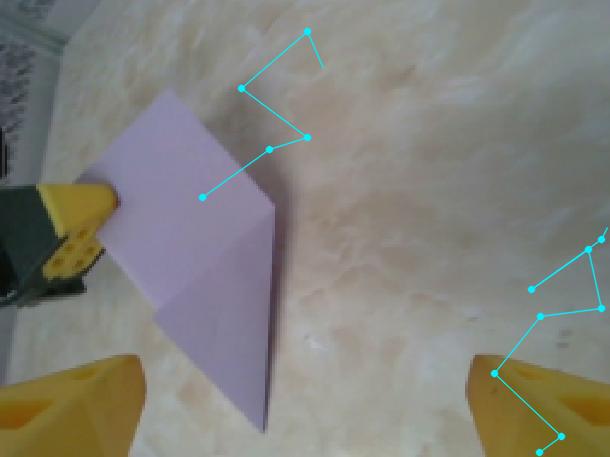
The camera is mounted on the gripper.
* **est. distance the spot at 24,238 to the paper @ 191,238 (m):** 0.092
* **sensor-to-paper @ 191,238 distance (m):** 0.224
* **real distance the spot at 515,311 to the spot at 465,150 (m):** 0.073
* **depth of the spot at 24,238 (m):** 0.209
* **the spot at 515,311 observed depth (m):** 0.146
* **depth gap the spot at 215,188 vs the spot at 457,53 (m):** 0.045
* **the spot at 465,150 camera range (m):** 0.170
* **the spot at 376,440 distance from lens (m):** 0.176
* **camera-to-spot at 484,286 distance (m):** 0.155
